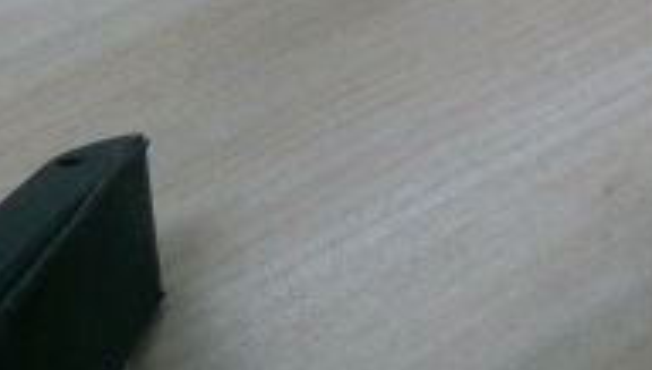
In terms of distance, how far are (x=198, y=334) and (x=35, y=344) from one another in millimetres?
41

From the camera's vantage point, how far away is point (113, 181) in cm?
7.8

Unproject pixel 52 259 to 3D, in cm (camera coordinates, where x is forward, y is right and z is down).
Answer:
(6.7, -2.4, 0.6)

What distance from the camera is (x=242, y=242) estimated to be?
0.363 ft

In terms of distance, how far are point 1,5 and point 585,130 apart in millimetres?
102

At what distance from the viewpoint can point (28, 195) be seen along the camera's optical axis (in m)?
0.075

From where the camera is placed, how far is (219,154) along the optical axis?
0.117 meters

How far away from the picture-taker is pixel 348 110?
119 millimetres

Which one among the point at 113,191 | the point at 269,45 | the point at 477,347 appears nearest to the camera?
the point at 113,191

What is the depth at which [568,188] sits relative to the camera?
0.111m

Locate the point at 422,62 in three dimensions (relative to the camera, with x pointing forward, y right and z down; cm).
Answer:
(12.1, 1.6, -2.0)

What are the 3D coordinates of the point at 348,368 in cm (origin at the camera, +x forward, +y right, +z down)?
(10.2, 0.3, 2.5)

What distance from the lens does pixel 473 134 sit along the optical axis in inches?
4.55

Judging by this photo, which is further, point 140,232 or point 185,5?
point 185,5

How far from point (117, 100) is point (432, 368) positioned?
6.5 cm

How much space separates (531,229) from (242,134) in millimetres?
47

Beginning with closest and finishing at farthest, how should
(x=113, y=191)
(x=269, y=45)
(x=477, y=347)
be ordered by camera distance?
1. (x=113, y=191)
2. (x=477, y=347)
3. (x=269, y=45)

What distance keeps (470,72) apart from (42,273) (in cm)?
7.7

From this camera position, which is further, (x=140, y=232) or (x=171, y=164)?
(x=171, y=164)

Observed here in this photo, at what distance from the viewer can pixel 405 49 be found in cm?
12.3

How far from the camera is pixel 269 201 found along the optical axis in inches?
4.45

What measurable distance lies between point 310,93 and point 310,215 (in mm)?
21
